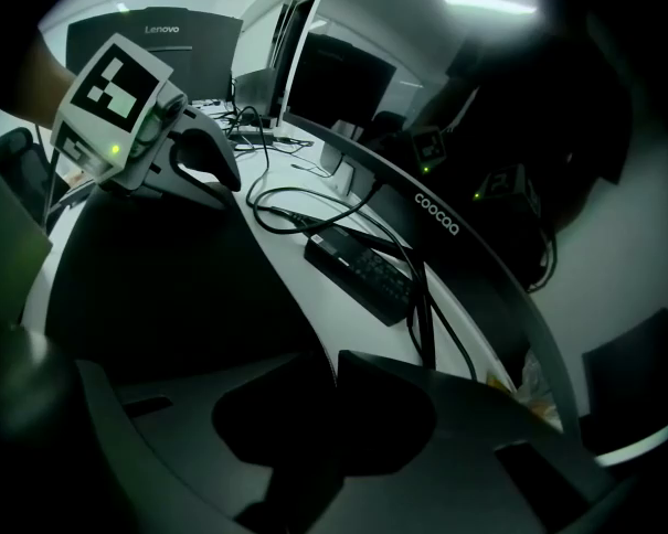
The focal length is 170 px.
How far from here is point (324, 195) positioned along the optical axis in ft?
0.895

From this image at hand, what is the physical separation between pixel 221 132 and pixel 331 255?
0.188 m

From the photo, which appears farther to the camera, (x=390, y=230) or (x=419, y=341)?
(x=390, y=230)

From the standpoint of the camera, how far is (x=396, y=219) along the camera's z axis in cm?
25.8

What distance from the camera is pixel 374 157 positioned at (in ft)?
0.452

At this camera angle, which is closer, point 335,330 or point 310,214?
point 335,330

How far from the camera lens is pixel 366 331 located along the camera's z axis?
0.160 metres

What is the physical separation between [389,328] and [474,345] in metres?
0.150

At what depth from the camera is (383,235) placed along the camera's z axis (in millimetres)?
258

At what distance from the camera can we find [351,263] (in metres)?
0.166

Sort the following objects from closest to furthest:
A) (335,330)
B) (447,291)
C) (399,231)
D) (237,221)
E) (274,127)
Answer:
1. (335,330)
2. (237,221)
3. (447,291)
4. (399,231)
5. (274,127)

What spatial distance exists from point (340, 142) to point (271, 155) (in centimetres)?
29.1

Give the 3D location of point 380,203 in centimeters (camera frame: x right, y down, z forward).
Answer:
(8.0, -11.0, 27.3)

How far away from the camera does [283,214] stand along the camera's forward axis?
0.216 meters

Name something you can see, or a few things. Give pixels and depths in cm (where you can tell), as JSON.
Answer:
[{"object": "power brick", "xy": [361, 268], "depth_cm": 16.7}, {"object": "mat", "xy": [169, 292]}]

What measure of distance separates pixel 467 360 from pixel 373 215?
0.827 feet

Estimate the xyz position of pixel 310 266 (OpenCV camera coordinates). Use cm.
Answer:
(-2.7, -0.1, 18.9)

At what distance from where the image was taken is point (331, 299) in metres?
0.171
